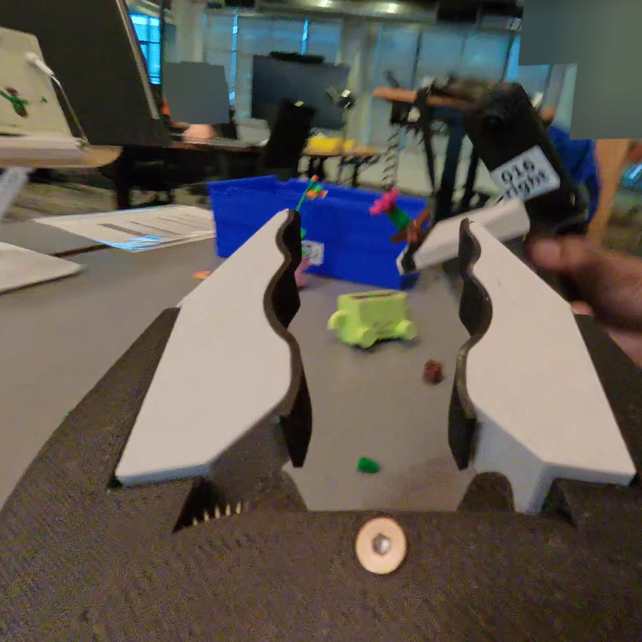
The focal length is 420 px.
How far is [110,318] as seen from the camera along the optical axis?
0.422 m

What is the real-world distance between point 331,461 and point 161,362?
0.201 meters

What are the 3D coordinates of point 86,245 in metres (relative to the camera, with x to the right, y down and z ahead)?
(-0.302, -0.107, 0.611)

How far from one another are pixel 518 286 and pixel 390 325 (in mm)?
314

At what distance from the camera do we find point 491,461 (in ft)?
0.236

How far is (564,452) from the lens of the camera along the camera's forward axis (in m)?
0.063

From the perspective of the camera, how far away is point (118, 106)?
505 mm

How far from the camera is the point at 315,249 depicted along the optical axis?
56.2 cm

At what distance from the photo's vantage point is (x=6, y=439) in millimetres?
279

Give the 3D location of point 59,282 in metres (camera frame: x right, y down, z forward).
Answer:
(-0.263, -0.047, 0.488)

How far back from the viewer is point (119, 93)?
50.7 cm

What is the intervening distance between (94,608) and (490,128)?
29.0 centimetres

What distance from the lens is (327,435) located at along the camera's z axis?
11.46 inches

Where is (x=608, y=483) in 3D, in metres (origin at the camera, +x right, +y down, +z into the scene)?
(0.042, 0.023, 0.059)

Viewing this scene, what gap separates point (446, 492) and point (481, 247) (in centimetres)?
18.7

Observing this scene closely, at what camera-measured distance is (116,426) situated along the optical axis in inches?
3.04
